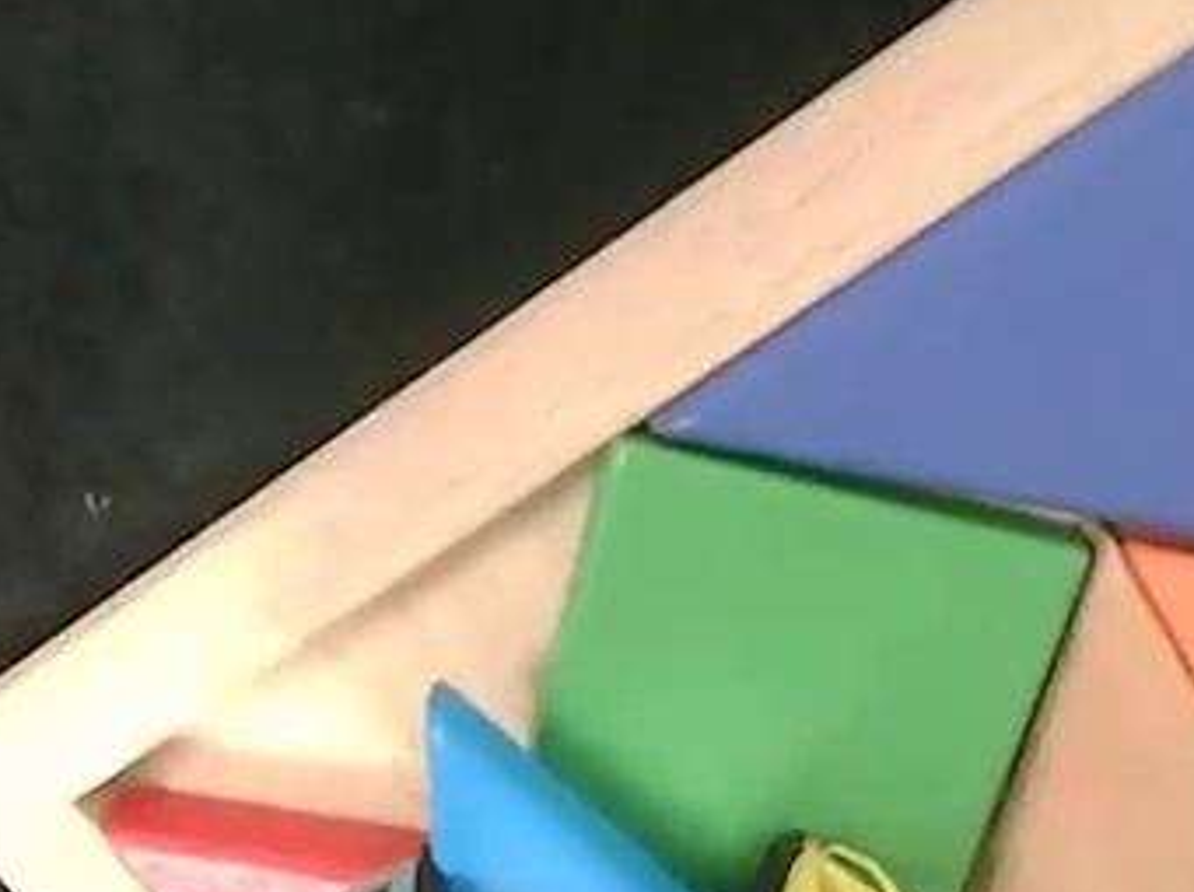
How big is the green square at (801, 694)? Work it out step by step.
True size ≈ 3.6 cm
Opposite edges: (554, 644), (1021, 740)
Apparent size = √((1021 − 554)² + (740 − 644)²) = 477 px
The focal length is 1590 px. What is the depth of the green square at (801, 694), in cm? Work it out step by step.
Depth = focal length × true size / apparent size = 1590 × 3.6 / 477 = 12.0 cm
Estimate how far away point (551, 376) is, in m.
0.11
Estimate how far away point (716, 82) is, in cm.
10.8
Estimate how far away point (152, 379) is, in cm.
11.6
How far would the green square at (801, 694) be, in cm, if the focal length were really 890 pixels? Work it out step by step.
Depth = focal length × true size / apparent size = 890 × 3.6 / 477 = 6.7 cm
